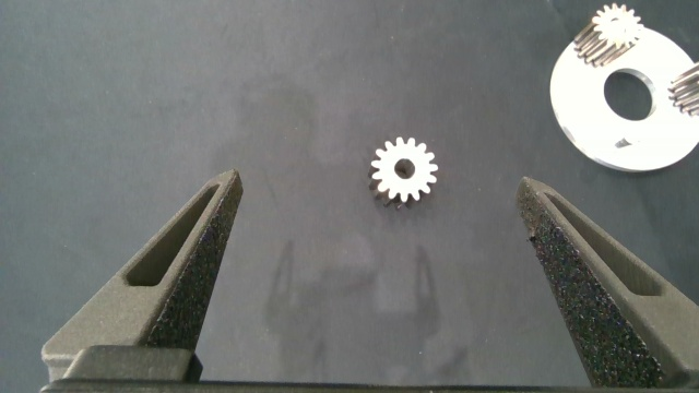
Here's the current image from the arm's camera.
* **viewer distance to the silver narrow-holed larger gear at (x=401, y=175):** 0.286 m
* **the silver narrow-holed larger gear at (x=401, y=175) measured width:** 0.046 m
